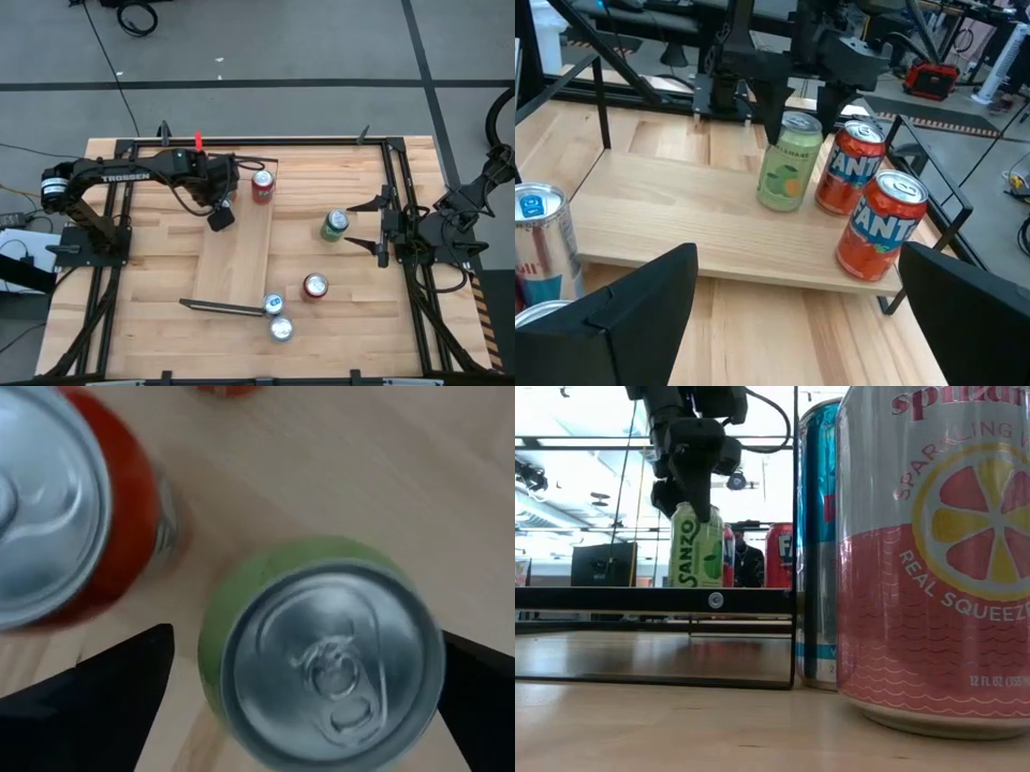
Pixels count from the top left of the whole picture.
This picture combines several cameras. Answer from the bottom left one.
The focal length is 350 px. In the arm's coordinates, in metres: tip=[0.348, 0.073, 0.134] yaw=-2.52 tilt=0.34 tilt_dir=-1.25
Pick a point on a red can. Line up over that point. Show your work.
Red can: pixel (14, 504)
Spot straight below the gripper: (299, 642)
Error right in the image ≈ -0.064 m
Error up in the image ≈ 0.036 m
Image right, in the arm's axes = (cos(yaw), sin(yaw)) = (cos(-2.52), sin(-2.52)) = (-0.813, -0.582)
Image up, in the arm's axes = (-sin(yaw), cos(yaw)) = (0.582, -0.813)
Move = error right × image right + error up × image up = -0.064 × (-0.813, -0.582) + 0.036 × (0.582, -0.813) = (0.073, 0.008) m
New position = tip + move = (0.348, 0.073) + (0.073, 0.008) = (0.421, 0.081) m
Length of the move = √(0.073² + 0.008²) = 0.073 m
Lined up before the move (within 0.02 m)? 0.073 ≥ 0.02, so no
